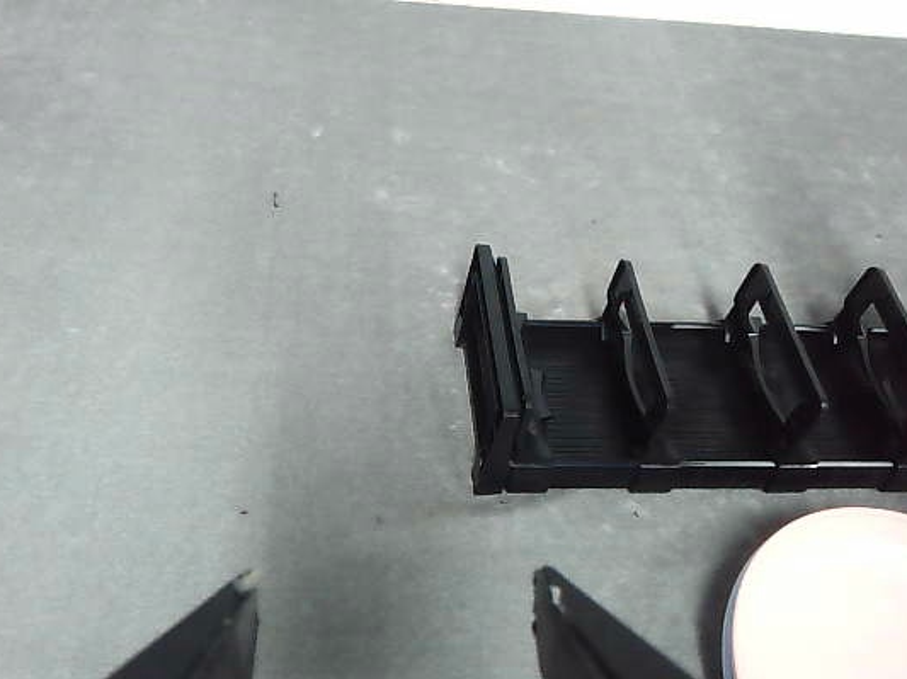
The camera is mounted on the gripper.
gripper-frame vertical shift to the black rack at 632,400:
down: 0.078 metres
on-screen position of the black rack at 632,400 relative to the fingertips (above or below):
above
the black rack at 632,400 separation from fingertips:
0.344 metres
